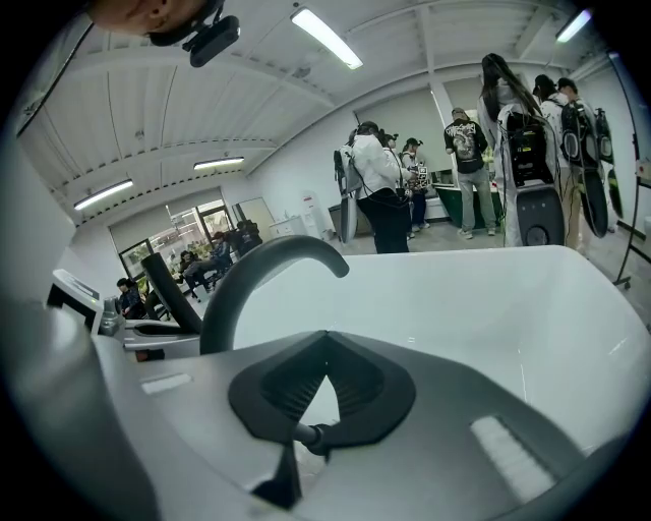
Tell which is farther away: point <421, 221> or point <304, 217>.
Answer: point <304, 217>
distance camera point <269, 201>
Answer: ~4.39 m
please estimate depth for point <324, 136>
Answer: ~2.79 m
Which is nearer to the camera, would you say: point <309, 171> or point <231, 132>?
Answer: point <231, 132>
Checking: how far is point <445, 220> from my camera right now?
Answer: ~2.38 m
